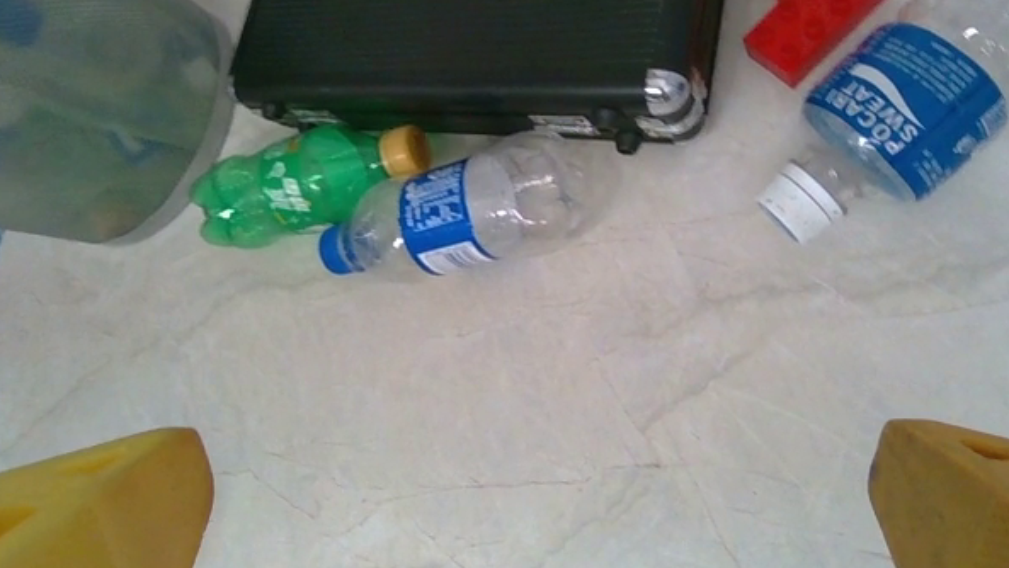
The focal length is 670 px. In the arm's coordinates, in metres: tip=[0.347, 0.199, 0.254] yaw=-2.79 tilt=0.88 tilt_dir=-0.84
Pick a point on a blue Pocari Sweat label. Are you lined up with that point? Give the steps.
Blue Pocari Sweat label: pixel (894, 113)
Going straight down, the gripper lands at: (757, 447)
Offset right in the picture ≈ 0.072 m
Offset up in the picture ≈ 0.118 m
Picture right, in the arm's axes = (cos(yaw), sin(yaw)) = (cos(-2.79), sin(-2.79)) = (-0.939, -0.344)
Picture up, in the arm's axes = (-sin(yaw), cos(yaw)) = (0.344, -0.939)
Move = offset right × picture right + offset up × picture up = 0.072 × (-0.939, -0.344) + 0.118 × (0.344, -0.939) = (-0.027, -0.136) m
Goal = tip + move = (0.347, 0.199) + (-0.027, -0.136) = (0.320, 0.063) m
Distance to move = √((-0.027)² + (-0.136)²) = 0.139 m
Lined up (within 0.02 m)? 0.139 ≥ 0.02, so no
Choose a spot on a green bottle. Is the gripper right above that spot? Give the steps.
Green bottle: pixel (300, 182)
Going straight down, the gripper lands at: (757, 447)
Offset right in the picture ≈ -0.226 m
Offset up in the picture ≈ 0.145 m
Picture right, in the arm's axes = (cos(yaw), sin(yaw)) = (cos(-2.79), sin(-2.79)) = (-0.939, -0.344)
Picture up, in the arm's axes = (-sin(yaw), cos(yaw)) = (0.344, -0.939)
Move = offset right × picture right + offset up × picture up = -0.226 × (-0.939, -0.344) + 0.145 × (0.344, -0.939) = (0.262, -0.058) m
Goal = tip + move = (0.347, 0.199) + (0.262, -0.058) = (0.609, 0.141) m
Distance to move = √(0.262² + (-0.058)²) = 0.268 m
Lined up (within 0.02 m)? 0.268 ≥ 0.02, so no
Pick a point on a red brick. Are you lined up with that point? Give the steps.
Red brick: pixel (817, 11)
Going straight down, the gripper lands at: (757, 447)
Offset right in the picture ≈ 0.054 m
Offset up in the picture ≈ 0.196 m
Picture right, in the arm's axes = (cos(yaw), sin(yaw)) = (cos(-2.79), sin(-2.79)) = (-0.939, -0.344)
Picture up, in the arm's axes = (-sin(yaw), cos(yaw)) = (0.344, -0.939)
Move = offset right × picture right + offset up × picture up = 0.054 × (-0.939, -0.344) + 0.196 × (0.344, -0.939) = (0.017, -0.203) m
Goal = tip + move = (0.347, 0.199) + (0.017, -0.203) = (0.364, -0.004) m
Distance to move = √(0.017² + (-0.203)²) = 0.204 m
Lined up (within 0.02 m)? 0.204 ≥ 0.02, so no
